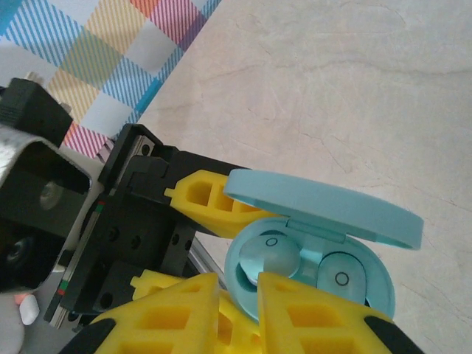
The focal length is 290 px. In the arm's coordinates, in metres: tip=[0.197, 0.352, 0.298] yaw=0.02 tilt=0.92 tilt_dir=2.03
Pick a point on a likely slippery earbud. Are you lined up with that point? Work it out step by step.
Likely slippery earbud: at (274, 254)
Where the gripper would land if lowered straight down: (257, 286)
Offset right in the picture: about 0.009 m
Offset up in the picture: about 0.011 m
Picture right, in the arm's axes = (cos(yaw), sin(yaw)) = (cos(0.02), sin(0.02)) = (1.000, 0.020)
Picture up, in the arm's axes = (-sin(yaw), cos(yaw)) = (-0.020, 1.000)
Move = offset right * picture right + offset up * picture up = 0.009 * (1.000, 0.020) + 0.011 * (-0.020, 1.000) = (0.009, 0.011) m
Target = tip + move = (0.197, 0.352) + (0.009, 0.011) = (0.206, 0.363) m
Distance to move = sqrt(0.009^2 + 0.011^2) = 0.014 m
Lined up (within 0.02 m)? 0.014 < 0.02, so yes
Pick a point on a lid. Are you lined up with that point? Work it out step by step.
Lid: at (333, 212)
Where the gripper would land if lowered straight down: (257, 286)
Offset right in the picture: about 0.035 m
Offset up in the picture: about 0.017 m
Picture right, in the arm's axes = (cos(yaw), sin(yaw)) = (cos(0.02), sin(0.02)) = (1.000, 0.020)
Picture up, in the arm's axes = (-sin(yaw), cos(yaw)) = (-0.020, 1.000)
Move = offset right * picture right + offset up * picture up = 0.035 * (1.000, 0.020) + 0.017 * (-0.020, 1.000) = (0.035, 0.018) m
Target = tip + move = (0.197, 0.352) + (0.035, 0.018) = (0.232, 0.370) m
Distance to move = sqrt(0.035^2 + 0.018^2) = 0.039 m
Lined up (within 0.02 m)? 0.039 >= 0.02, so no
